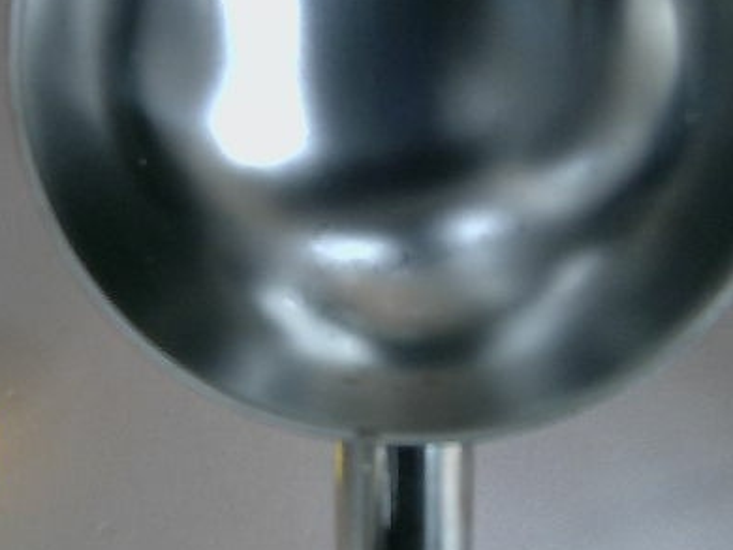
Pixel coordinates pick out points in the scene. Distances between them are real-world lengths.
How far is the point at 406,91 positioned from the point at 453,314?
0.121 ft

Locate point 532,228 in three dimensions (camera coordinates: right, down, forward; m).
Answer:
(0.027, -0.008, 0.143)

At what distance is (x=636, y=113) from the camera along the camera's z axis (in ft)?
0.46

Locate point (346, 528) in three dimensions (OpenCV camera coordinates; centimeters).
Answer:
(-0.3, 3.8, 13.3)

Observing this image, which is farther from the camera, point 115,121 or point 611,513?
point 611,513

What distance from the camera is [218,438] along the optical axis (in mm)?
461

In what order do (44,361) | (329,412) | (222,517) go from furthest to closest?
1. (222,517)
2. (44,361)
3. (329,412)

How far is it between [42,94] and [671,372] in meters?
0.41

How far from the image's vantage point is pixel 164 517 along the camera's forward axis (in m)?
0.47

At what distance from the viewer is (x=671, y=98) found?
14.1cm

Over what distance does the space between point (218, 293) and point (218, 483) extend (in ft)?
1.15

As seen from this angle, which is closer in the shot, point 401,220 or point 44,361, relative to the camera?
point 401,220

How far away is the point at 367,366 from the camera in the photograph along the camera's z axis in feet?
0.45

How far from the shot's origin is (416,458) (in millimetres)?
128

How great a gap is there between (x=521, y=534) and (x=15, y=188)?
32.9 cm

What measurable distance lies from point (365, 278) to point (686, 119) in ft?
0.19

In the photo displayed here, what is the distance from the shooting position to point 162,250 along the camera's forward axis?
14.0cm

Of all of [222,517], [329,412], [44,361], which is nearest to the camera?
[329,412]

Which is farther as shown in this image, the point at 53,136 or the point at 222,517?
the point at 222,517

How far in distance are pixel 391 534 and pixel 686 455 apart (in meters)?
0.41

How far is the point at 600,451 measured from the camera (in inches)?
19.34

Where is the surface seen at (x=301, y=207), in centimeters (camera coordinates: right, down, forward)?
(-1.1, -1.1, 14.2)

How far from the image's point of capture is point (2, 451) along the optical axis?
1.468 feet
